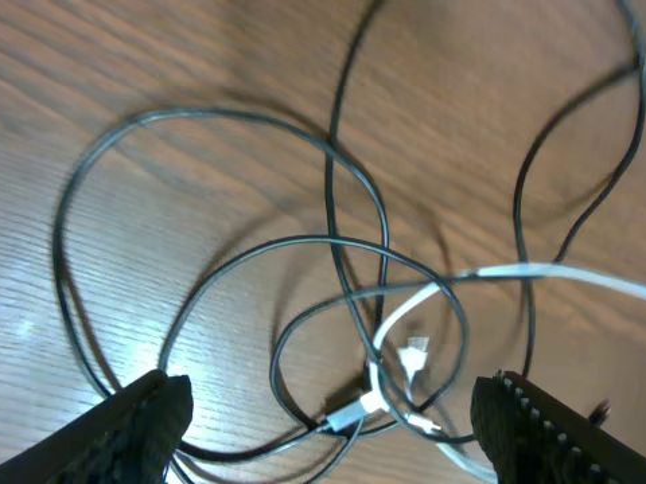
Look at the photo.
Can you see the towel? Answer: No
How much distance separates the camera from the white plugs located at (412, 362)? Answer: It's roughly 12.6 inches from the lens.
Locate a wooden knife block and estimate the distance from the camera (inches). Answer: I don't see a wooden knife block.
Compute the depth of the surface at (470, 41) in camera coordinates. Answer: That's 10.9 inches.
